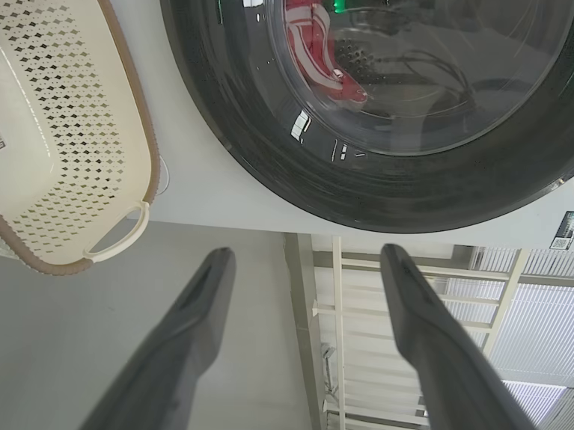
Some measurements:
more distant of the door at (199, 81) / the point at (259, 259) = the point at (259, 259)
more distant of the point at (532, 25) / the point at (4, 260) = the point at (4, 260)
more distant of the point at (340, 397) / the point at (216, 212) = the point at (340, 397)
more distant of the point at (495, 178) / the point at (336, 27) = the point at (336, 27)
the door at (199, 81) to the point at (495, 178) straight line = 34.7 cm
direct distance the point at (532, 25)–the point at (340, 397) = 266.1 cm
